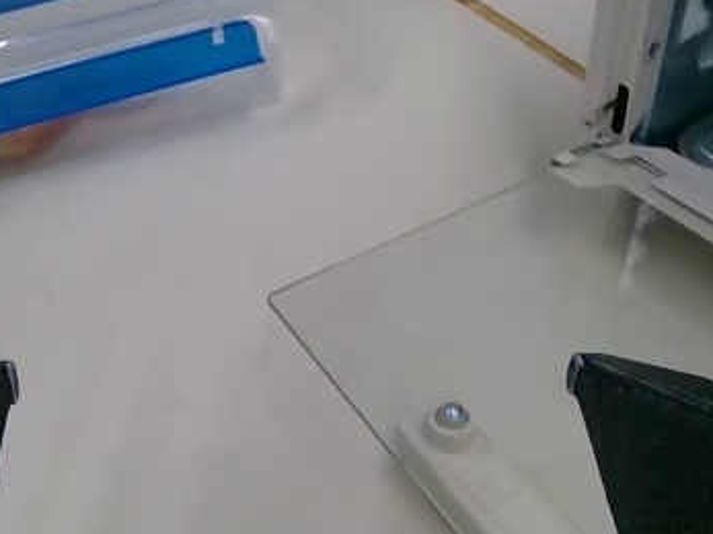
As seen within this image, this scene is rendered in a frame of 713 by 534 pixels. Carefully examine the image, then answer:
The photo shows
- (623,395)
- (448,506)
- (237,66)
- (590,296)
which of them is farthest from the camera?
(237,66)

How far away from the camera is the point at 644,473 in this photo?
0.292 feet

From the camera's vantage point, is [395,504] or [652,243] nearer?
[395,504]

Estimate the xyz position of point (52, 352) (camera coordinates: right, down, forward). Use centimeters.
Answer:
(-11.1, 3.1, 28.5)

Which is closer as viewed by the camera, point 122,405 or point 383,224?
point 122,405

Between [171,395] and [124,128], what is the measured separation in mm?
189

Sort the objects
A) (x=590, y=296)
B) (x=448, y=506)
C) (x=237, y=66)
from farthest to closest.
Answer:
(x=237, y=66) → (x=590, y=296) → (x=448, y=506)

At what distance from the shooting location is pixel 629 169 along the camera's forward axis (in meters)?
0.295

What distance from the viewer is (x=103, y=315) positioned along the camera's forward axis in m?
0.299

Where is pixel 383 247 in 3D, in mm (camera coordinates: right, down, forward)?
(9, -7, 318)

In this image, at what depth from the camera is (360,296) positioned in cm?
29.8

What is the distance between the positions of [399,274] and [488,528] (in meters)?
0.115

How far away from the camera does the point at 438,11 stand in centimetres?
47.7

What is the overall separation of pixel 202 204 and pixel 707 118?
0.199m

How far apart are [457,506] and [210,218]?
17.5 centimetres

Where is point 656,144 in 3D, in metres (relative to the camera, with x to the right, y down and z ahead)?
(0.108, -0.044, 0.312)

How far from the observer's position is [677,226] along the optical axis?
315 millimetres

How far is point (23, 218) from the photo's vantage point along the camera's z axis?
1.160 feet

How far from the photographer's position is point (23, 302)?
0.308m

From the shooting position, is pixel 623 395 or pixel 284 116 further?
pixel 284 116

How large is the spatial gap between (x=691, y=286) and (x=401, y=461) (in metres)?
0.123

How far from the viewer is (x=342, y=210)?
0.339m

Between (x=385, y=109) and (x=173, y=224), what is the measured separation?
12.2 centimetres
